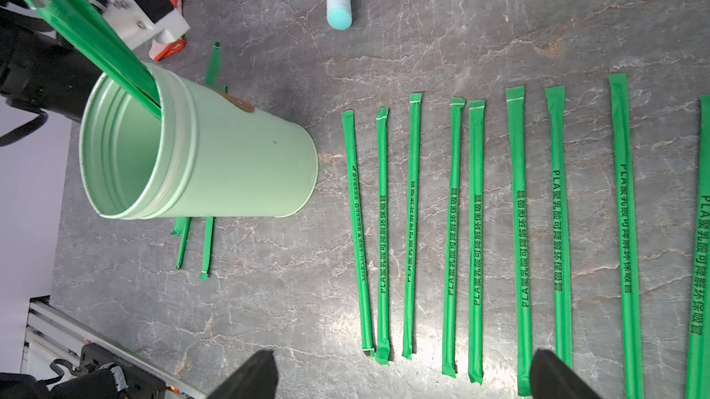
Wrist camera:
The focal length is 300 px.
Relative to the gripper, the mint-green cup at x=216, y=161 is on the left.
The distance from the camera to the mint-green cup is 22 cm.
